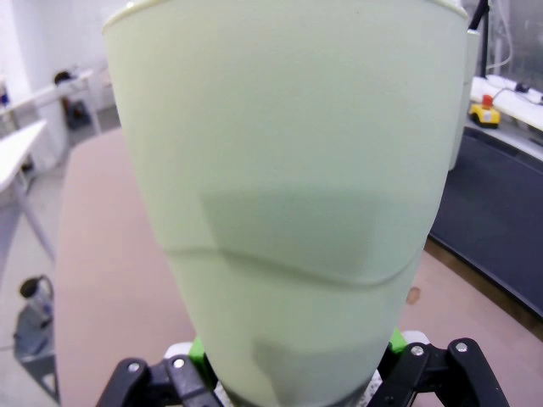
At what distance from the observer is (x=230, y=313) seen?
76 mm

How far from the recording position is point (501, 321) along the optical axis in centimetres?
15.6

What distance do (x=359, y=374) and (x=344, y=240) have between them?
59mm

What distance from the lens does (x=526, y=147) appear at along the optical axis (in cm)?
66.7

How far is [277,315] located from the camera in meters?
0.07

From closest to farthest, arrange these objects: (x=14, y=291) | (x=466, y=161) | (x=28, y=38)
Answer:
(x=466, y=161) < (x=14, y=291) < (x=28, y=38)

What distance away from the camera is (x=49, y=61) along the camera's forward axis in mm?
2968

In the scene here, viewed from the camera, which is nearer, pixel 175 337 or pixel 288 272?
pixel 288 272

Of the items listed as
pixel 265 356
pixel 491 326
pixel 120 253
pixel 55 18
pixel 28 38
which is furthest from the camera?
pixel 55 18

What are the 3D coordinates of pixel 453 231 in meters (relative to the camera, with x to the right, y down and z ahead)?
(0.154, 0.020, 0.231)

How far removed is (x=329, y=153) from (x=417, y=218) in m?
0.03

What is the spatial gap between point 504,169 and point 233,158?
1.272 ft

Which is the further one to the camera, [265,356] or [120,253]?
[120,253]

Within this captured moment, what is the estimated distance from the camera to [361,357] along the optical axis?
0.09 metres

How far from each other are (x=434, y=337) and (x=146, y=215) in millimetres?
273

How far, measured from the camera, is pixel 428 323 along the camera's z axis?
0.17m

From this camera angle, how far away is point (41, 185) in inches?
97.52

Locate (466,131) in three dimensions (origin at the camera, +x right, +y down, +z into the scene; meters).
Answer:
(0.292, -0.114, 0.391)

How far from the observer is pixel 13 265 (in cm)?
154.1

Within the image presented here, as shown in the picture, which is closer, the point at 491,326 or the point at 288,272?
the point at 288,272

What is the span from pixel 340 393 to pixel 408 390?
0.03 metres

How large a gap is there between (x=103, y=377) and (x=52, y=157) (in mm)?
3577

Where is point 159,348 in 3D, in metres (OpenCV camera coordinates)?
(-0.070, 0.088, 0.173)
